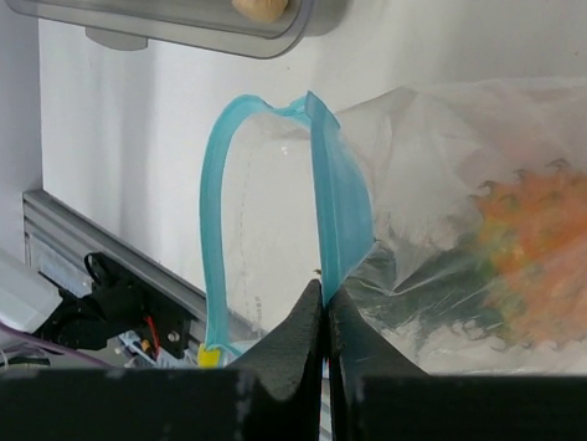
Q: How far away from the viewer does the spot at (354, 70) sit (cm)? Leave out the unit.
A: 40
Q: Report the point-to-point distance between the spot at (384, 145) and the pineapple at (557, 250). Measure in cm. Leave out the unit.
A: 16
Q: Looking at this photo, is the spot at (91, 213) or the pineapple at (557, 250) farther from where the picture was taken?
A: spot at (91, 213)
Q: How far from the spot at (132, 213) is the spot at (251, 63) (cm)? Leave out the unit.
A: 28
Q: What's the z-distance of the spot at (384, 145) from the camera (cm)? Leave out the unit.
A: 39
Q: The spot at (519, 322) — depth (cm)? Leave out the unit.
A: 31
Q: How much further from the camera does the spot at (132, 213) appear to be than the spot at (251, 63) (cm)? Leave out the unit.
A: 17
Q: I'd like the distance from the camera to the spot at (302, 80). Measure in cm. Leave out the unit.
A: 43
